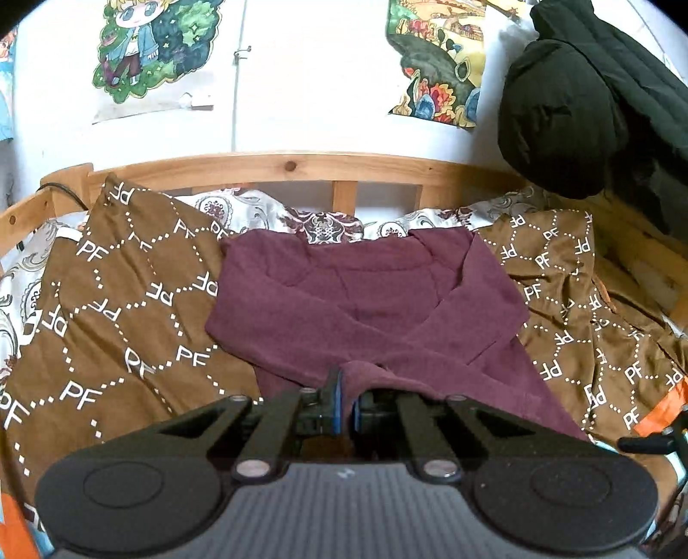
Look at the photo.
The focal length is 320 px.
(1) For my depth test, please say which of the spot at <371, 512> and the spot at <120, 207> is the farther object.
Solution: spot at <120, 207>
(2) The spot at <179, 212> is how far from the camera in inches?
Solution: 14.4
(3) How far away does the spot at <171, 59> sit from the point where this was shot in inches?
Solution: 15.2
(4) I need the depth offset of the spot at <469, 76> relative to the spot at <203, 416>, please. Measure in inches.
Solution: 19.3
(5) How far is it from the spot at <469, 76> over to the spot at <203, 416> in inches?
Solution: 31.8
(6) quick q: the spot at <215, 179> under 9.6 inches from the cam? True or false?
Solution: false
